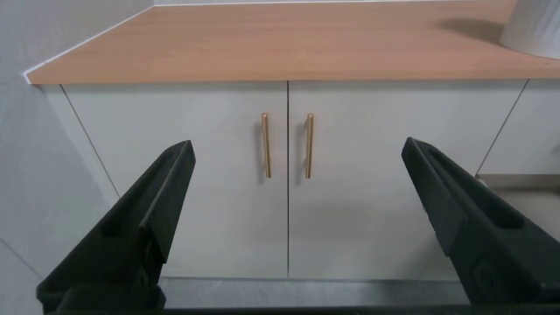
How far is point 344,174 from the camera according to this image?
0.61 m

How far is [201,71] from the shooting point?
1.508 ft

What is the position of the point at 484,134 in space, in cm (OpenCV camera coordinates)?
(39.0, -4.7, 54.0)

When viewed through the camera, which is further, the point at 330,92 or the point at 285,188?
the point at 285,188

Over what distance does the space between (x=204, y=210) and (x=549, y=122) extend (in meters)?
0.73

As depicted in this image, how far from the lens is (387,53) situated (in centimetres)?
50.9

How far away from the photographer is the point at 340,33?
628mm

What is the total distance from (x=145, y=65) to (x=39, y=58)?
191 millimetres

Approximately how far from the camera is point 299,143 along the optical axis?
560 millimetres

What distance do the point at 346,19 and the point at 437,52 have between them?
30.2 cm

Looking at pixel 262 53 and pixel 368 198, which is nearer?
pixel 262 53

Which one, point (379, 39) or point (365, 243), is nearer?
point (379, 39)

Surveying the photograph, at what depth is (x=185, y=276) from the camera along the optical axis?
3.057 feet

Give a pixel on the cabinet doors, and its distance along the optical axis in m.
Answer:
(289,175), 0.618 m

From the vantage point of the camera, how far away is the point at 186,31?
2.197 feet

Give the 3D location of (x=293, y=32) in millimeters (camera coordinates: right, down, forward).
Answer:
(32, -280, 635)

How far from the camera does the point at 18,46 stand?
0.46 m

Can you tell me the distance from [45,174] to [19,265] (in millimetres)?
154
